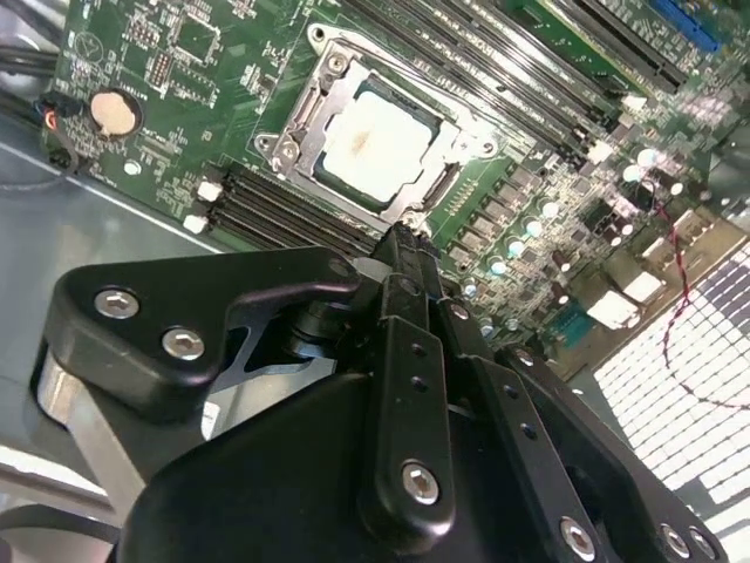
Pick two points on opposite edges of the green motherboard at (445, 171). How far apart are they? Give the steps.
True size ≈ 31.3 cm
Edges: (88, 171), (707, 171)
Apparent size = 707 - 88 = 619 px
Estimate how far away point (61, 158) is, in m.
0.22
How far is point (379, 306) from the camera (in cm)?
11.0
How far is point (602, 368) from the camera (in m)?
0.25
